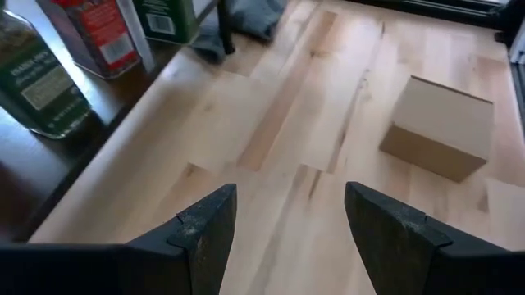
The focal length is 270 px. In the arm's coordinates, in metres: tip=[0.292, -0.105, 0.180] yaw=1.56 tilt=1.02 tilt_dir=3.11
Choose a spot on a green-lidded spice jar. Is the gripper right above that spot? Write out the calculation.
Green-lidded spice jar: pixel (43, 99)
Going straight down, the gripper lands at: (268, 288)
Error right in the picture: about -0.173 m
Error up in the picture: about 0.095 m
Picture right, in the arm's axes = (cos(yaw), sin(yaw)) = (cos(1.56), sin(1.56)) = (0.011, 1.000)
Picture up, in the arm's axes = (-sin(yaw), cos(yaw)) = (-1.000, 0.011)
Move = error right * picture right + error up * picture up = -0.173 * (0.011, 1.000) + 0.095 * (-1.000, 0.011) = (-0.097, -0.172) m
Target = tip + move = (0.292, -0.105) + (-0.097, -0.172) = (0.195, -0.277) m
Length of the move = sqrt((-0.097)^2 + (-0.172)^2) = 0.197 m
Lined up (within 0.02 m)? 0.197 >= 0.02, so no
